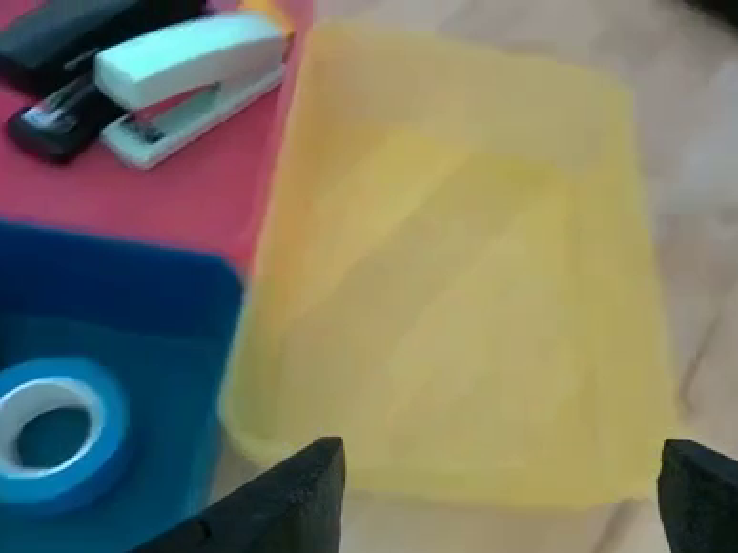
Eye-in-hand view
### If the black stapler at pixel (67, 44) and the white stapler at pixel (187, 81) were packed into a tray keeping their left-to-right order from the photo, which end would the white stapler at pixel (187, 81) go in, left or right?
right

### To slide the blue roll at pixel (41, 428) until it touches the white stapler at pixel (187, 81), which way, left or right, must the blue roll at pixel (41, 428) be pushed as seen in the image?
right

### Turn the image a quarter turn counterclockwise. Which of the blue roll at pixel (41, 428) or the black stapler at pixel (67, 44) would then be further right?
the blue roll

